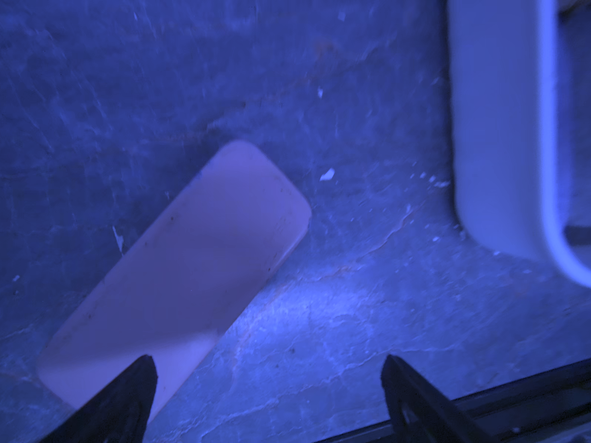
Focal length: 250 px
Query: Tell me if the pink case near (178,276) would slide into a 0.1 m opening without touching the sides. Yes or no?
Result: Yes.
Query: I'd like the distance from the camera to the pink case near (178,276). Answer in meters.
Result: Approx. 0.130 m.
